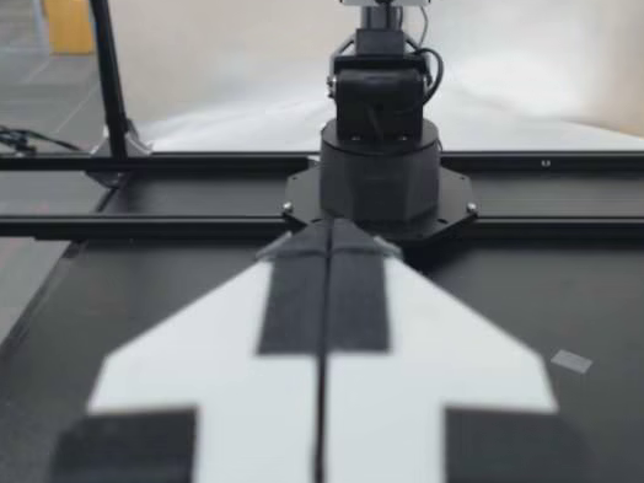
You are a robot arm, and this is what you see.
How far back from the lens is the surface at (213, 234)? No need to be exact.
Around 33 inches.
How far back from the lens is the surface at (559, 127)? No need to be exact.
Around 39 inches.
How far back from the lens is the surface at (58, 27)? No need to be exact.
Around 188 inches.
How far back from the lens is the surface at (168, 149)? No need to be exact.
Around 41 inches.
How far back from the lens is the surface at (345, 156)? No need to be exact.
Around 29 inches.
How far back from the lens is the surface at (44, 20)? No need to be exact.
Around 191 inches.
